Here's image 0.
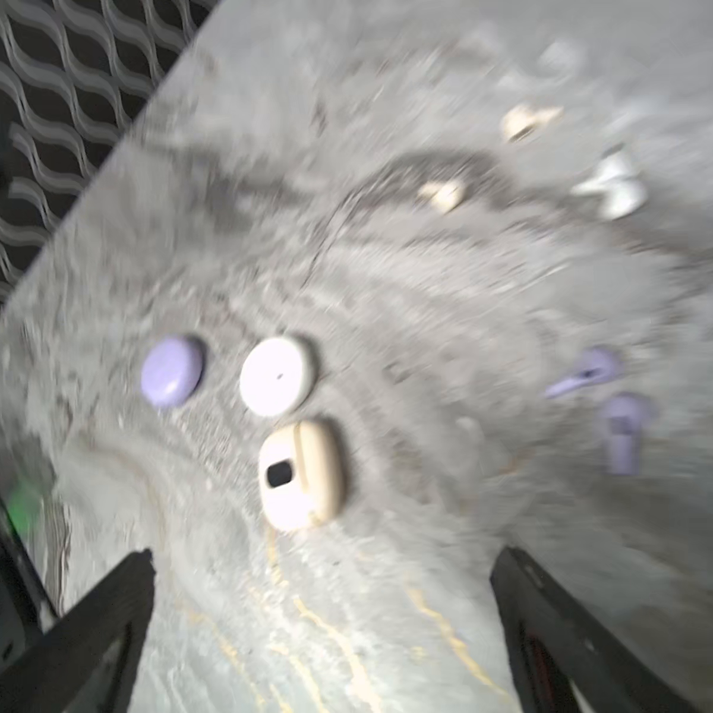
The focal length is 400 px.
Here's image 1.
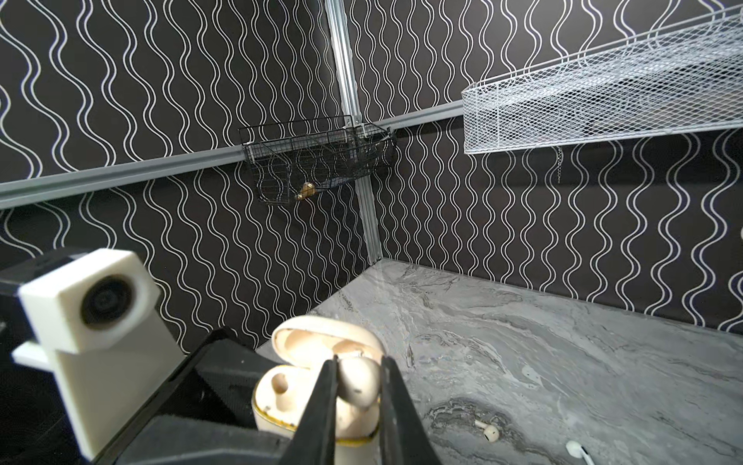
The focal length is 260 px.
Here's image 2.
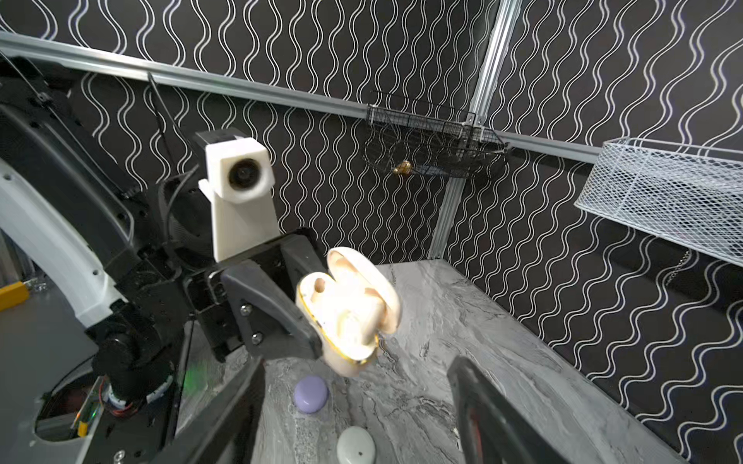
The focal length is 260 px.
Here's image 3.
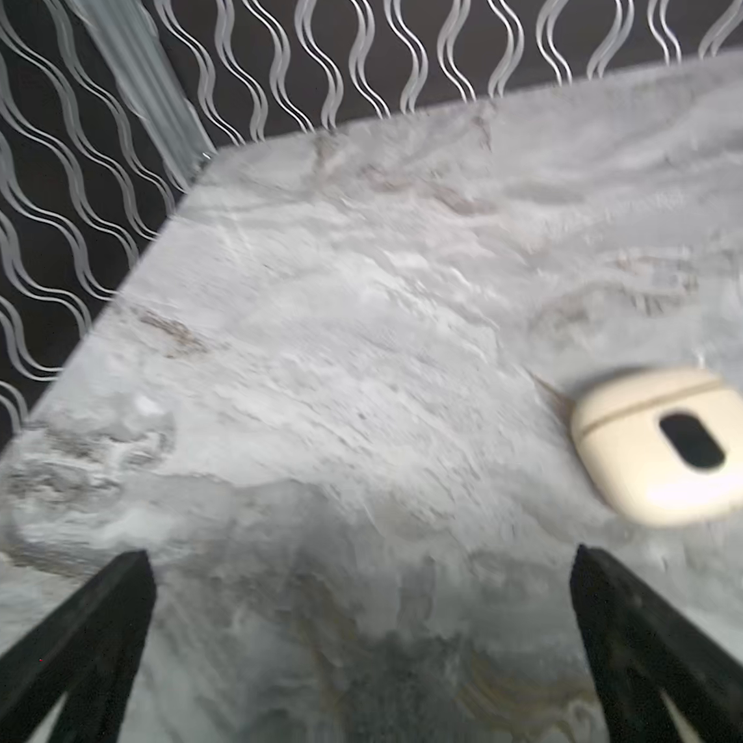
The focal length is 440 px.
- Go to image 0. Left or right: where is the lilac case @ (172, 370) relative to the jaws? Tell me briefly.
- Pretty sure it's left.
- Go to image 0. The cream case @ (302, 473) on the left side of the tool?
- yes
